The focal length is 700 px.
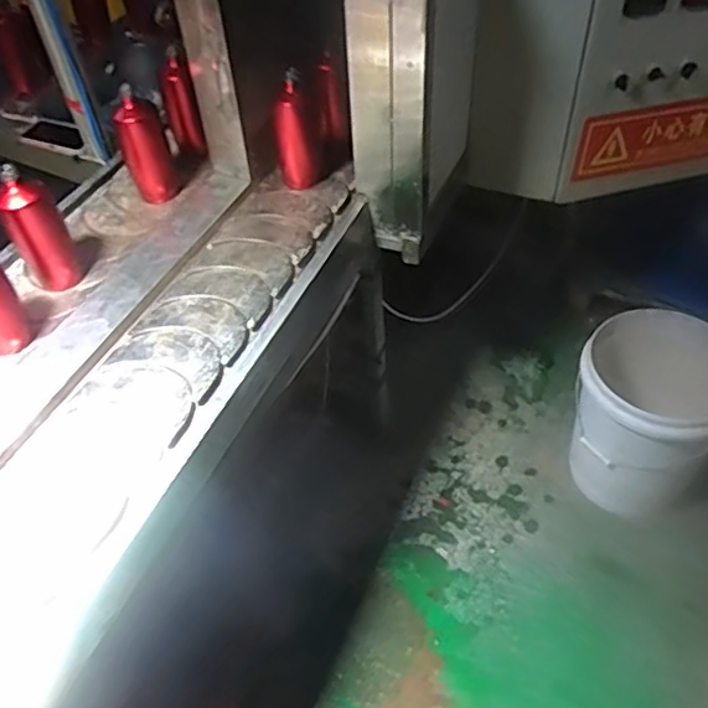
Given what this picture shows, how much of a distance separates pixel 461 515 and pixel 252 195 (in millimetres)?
831

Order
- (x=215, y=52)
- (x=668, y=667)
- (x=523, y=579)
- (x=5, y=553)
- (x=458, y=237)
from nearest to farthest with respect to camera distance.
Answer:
1. (x=5, y=553)
2. (x=215, y=52)
3. (x=668, y=667)
4. (x=523, y=579)
5. (x=458, y=237)

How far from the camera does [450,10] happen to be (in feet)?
3.448

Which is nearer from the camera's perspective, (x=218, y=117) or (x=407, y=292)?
(x=218, y=117)

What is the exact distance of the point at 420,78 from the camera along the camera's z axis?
1.041 metres

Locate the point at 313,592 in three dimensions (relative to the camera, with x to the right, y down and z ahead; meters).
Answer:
(-0.088, 0.512, 1.497)

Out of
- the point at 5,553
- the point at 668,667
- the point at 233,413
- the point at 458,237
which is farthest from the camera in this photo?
the point at 458,237

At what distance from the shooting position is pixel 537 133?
1.300 metres

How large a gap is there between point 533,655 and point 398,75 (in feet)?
3.537

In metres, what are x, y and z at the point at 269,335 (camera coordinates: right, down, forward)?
(-0.123, -0.027, 1.014)

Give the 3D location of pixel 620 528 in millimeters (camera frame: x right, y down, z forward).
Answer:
(562, 369, 1466)

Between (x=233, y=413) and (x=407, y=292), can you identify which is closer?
(x=233, y=413)

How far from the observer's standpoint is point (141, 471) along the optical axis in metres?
0.859

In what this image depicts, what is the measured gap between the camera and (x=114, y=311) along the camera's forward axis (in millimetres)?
1048

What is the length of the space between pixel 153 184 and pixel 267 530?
75.2 centimetres

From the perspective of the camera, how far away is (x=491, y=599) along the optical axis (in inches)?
55.64

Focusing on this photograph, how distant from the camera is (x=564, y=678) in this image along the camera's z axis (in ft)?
4.294

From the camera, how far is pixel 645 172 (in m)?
1.397

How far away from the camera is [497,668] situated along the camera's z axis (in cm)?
132.5

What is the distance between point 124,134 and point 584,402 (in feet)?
3.326

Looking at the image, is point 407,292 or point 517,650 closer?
point 517,650

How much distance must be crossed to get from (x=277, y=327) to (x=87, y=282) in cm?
32.7

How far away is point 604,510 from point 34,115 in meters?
1.456
